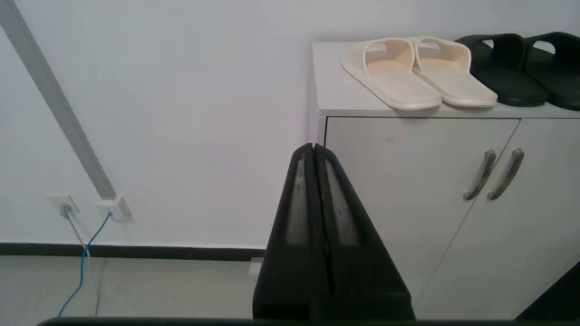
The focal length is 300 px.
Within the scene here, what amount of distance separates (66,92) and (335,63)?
492 millimetres

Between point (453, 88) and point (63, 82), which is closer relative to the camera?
point (453, 88)

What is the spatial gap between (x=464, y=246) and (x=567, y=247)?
0.17m

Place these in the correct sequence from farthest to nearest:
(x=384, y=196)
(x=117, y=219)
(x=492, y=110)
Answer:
(x=117, y=219) → (x=384, y=196) → (x=492, y=110)

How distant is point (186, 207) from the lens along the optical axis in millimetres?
730

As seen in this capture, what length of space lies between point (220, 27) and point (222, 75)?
0.08 meters

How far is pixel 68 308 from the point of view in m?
0.76

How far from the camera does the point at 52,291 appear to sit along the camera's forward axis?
31.10 inches

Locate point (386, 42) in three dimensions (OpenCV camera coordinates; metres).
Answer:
(0.118, -0.148, 0.347)

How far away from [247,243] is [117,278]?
0.38 metres

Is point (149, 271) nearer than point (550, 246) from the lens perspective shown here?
No

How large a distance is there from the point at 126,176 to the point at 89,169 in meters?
0.07

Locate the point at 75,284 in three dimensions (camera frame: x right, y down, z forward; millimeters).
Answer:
(-577, 323, 801)

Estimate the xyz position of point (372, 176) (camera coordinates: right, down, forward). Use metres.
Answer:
(0.101, 0.011, 0.351)

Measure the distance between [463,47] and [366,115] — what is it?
167 mm

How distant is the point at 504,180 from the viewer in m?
0.35

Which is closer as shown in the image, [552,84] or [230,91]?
[552,84]

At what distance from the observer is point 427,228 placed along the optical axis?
16.51 inches

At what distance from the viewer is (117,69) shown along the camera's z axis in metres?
0.51

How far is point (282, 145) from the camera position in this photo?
60.6cm

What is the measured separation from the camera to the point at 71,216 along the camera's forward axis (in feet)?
2.48

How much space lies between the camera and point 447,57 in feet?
1.20

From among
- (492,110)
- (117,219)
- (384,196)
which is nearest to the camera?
(492,110)
